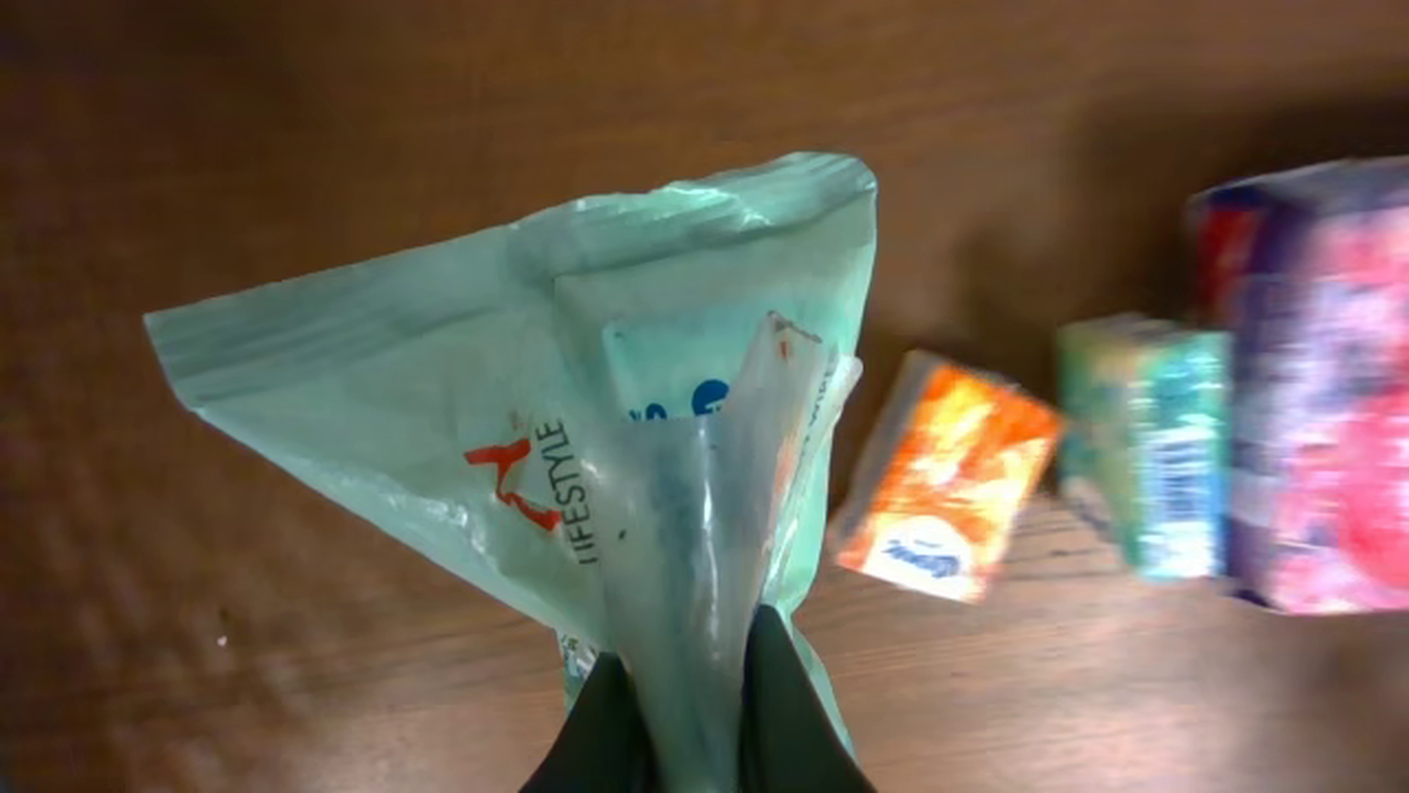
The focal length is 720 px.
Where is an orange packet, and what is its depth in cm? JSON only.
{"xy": [965, 437], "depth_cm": 24.3}
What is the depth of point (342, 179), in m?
0.24
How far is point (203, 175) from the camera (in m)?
0.24
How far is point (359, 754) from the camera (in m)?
0.28
